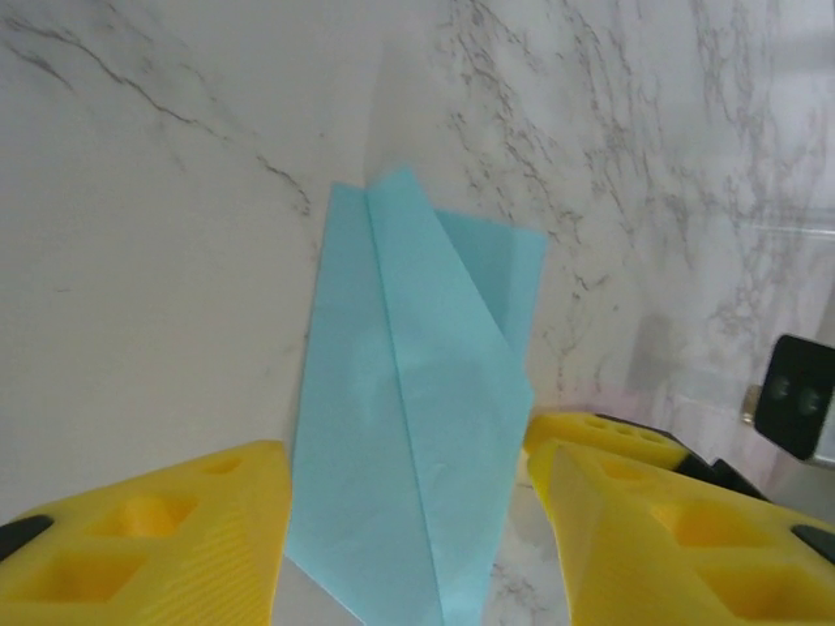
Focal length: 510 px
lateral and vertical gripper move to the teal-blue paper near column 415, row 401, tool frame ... 0.2 centimeters to the left; 3.4 centimeters down
